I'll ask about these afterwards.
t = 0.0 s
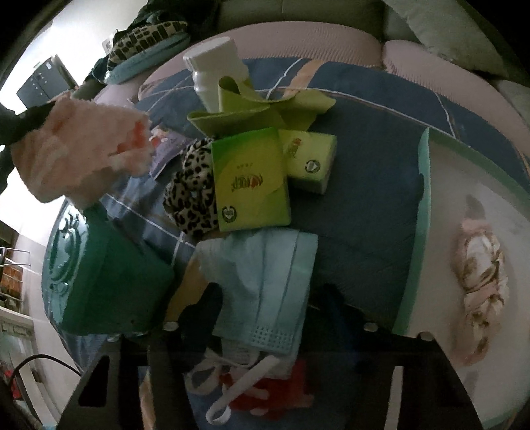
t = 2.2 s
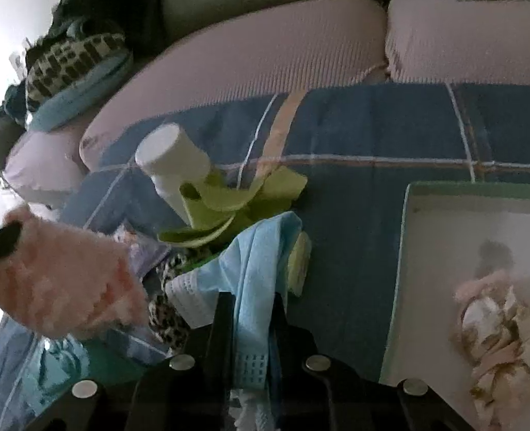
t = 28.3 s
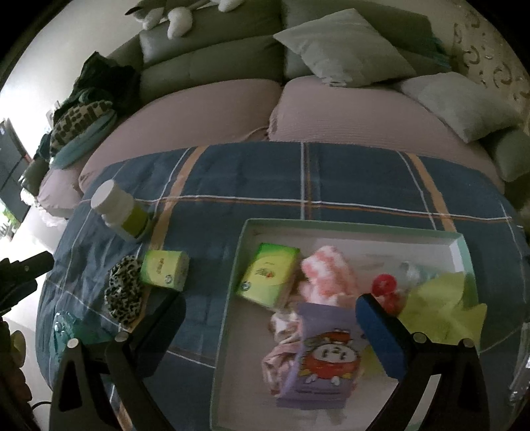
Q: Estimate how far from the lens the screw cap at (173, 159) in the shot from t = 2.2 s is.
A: 9.9 inches
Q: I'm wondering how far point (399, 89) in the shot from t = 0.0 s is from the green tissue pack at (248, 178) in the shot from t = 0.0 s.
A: 10.2 inches
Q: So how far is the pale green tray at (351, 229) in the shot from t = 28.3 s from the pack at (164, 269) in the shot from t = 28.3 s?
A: 8.7 inches
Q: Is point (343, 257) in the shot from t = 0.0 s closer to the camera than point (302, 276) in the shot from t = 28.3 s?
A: Yes
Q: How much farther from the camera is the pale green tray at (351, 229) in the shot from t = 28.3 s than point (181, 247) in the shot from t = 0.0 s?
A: 2.7 inches
